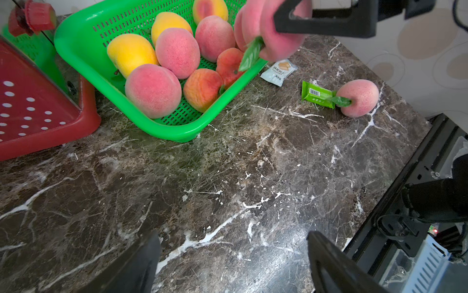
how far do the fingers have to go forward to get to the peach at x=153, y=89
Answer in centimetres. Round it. roughly 18 centimetres
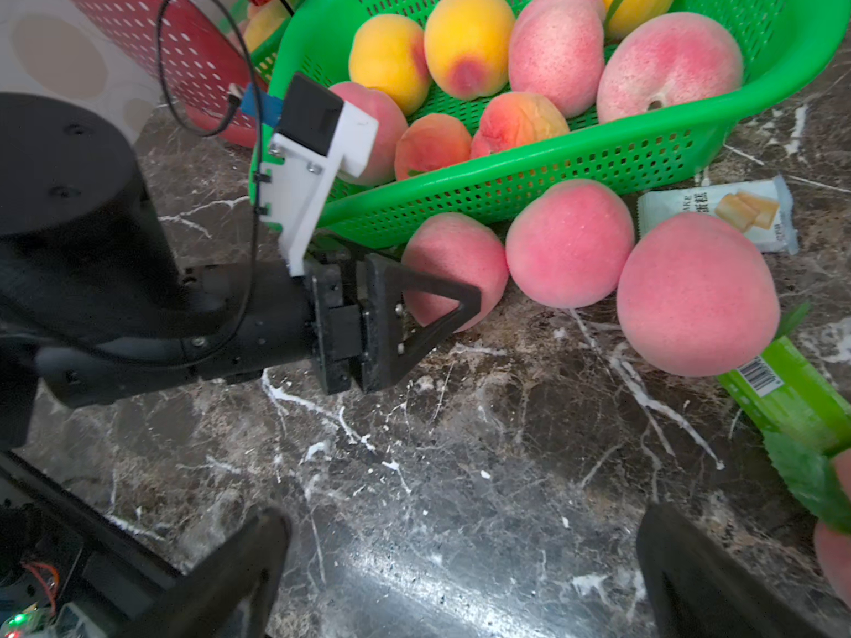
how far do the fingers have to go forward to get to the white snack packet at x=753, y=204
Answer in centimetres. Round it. roughly 18 centimetres
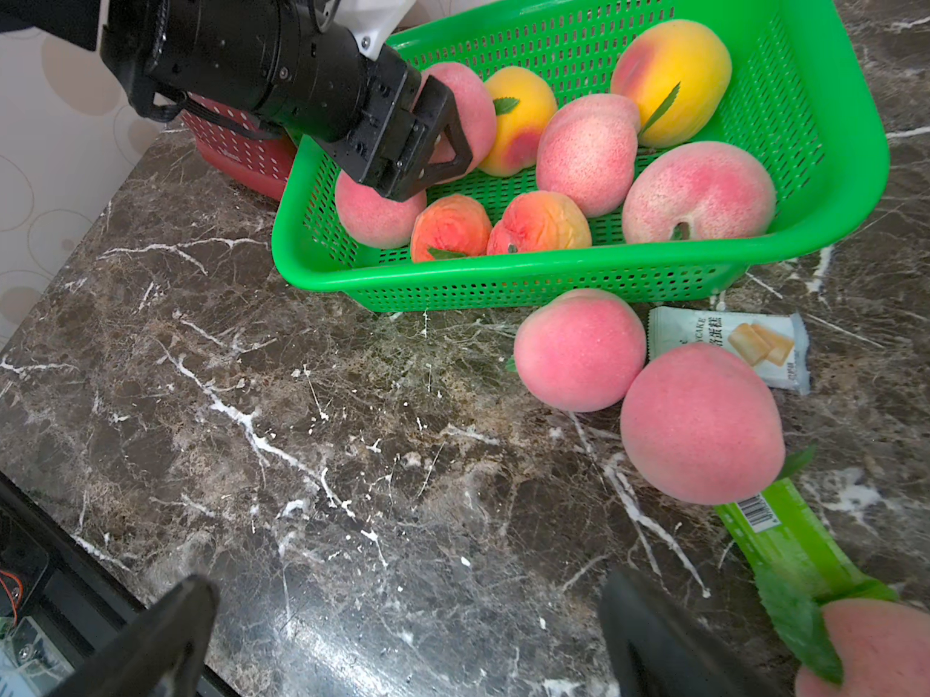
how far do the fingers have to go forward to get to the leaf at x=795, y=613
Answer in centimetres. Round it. roughly 6 centimetres
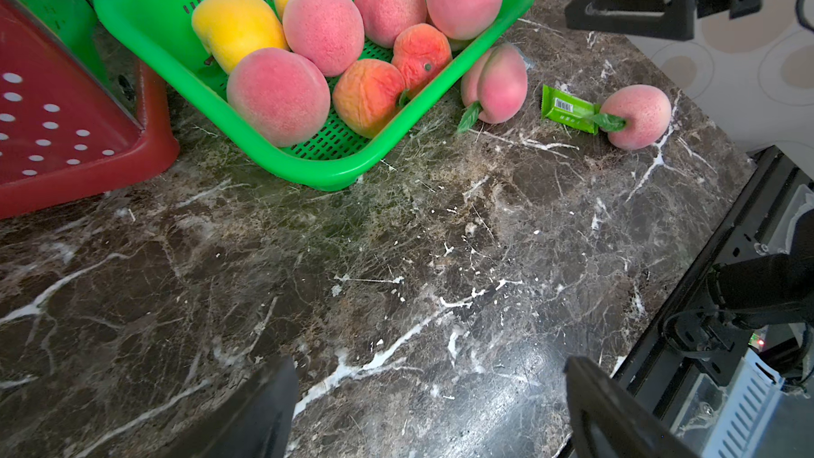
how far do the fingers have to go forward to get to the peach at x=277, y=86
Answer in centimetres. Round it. roughly 19 centimetres
